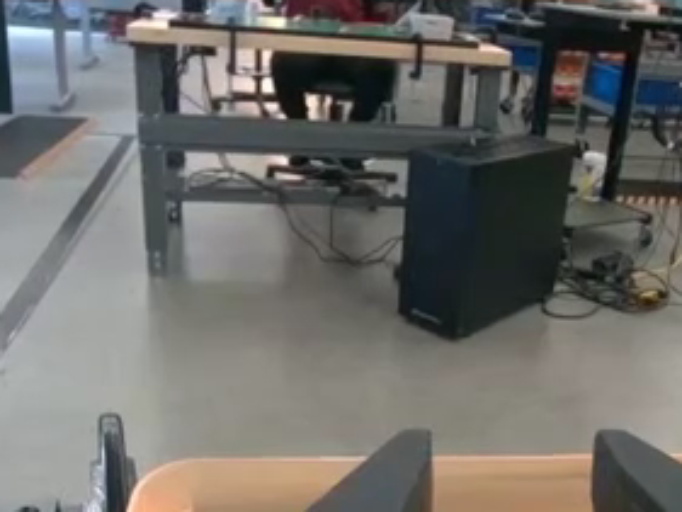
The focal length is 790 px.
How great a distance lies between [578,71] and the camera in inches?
145.77

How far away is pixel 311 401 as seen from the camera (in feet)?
6.66

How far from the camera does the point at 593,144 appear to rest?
12.187 feet

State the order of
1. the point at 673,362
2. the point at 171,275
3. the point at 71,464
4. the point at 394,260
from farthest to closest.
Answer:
the point at 394,260 > the point at 171,275 > the point at 673,362 > the point at 71,464

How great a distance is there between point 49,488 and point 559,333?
5.090 feet

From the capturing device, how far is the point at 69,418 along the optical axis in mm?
1923

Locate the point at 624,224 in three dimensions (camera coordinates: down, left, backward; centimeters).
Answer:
(-14.6, -128.4, -344.7)

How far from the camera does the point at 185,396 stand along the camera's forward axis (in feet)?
6.69

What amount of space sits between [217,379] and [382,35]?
1062 mm

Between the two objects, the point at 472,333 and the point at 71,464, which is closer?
the point at 71,464

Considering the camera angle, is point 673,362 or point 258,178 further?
point 258,178

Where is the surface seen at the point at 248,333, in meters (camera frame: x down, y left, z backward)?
(0.234, 0.267, -2.382)

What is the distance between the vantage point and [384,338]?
2402mm

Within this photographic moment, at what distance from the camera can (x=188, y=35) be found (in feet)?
7.38

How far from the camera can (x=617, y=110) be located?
3392 mm

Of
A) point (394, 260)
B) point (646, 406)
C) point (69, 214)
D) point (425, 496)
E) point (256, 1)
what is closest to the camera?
point (425, 496)

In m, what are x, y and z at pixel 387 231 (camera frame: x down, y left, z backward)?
(-0.098, -0.201, -3.314)

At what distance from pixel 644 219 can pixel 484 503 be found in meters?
3.35

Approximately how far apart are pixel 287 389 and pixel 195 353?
319 mm

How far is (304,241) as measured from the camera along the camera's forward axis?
124.61 inches

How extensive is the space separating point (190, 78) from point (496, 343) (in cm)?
159.3

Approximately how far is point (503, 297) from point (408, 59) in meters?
0.80

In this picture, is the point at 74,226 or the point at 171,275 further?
the point at 74,226
